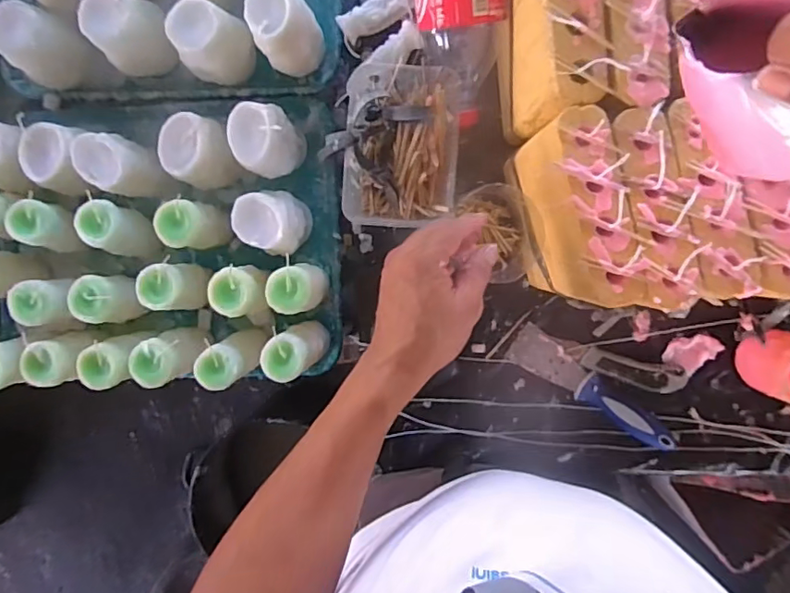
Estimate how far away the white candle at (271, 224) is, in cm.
63.3
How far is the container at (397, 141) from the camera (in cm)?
58.0
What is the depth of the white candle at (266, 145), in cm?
62.7
